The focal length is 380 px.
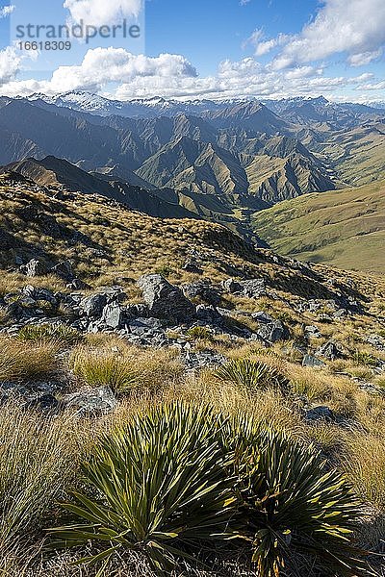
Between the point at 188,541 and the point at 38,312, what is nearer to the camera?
the point at 188,541

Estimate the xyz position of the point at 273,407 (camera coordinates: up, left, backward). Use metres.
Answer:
(-1.71, -1.17, -5.43)

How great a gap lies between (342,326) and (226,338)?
1146cm

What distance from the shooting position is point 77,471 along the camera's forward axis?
3178 millimetres

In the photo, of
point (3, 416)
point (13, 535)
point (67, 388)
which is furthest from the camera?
point (67, 388)

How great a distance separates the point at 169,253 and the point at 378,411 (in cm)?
2082

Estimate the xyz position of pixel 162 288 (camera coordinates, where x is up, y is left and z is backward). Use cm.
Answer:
(-2, 111, -1386)

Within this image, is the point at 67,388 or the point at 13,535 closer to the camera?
the point at 13,535

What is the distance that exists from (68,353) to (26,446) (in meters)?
4.75

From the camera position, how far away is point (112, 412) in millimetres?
4938

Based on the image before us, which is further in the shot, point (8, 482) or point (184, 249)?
point (184, 249)

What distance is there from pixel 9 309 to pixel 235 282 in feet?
45.8

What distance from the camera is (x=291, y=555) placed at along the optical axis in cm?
277

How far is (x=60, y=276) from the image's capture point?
52.4 feet

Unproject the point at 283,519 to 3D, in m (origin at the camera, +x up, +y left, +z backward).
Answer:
(-1.73, -0.68, -2.84)

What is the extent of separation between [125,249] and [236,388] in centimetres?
1940

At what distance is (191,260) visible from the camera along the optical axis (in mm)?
27297

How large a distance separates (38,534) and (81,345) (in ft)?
19.8

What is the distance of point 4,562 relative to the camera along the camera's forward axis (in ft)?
7.35

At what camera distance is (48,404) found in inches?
207

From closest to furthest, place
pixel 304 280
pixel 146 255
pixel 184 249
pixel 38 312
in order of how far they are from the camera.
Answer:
pixel 38 312 → pixel 146 255 → pixel 184 249 → pixel 304 280

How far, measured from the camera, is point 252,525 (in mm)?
2791

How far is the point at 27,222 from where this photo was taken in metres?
22.9
